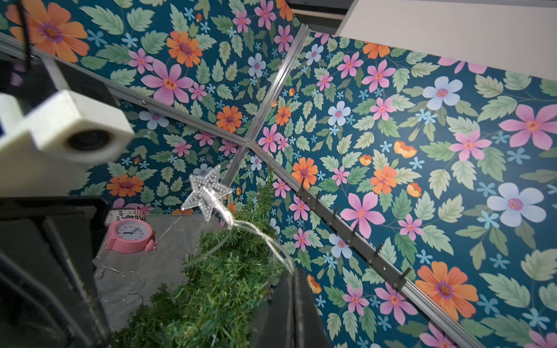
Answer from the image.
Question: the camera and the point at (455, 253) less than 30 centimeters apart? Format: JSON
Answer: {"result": false}

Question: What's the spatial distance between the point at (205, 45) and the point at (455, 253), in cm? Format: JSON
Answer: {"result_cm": 90.3}

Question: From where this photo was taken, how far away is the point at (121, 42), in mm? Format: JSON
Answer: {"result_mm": 529}

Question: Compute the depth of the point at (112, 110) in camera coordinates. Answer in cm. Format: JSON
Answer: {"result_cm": 11.8}

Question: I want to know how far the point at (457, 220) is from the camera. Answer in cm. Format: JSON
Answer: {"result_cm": 46.0}

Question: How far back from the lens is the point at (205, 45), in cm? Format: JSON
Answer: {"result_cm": 65.6}

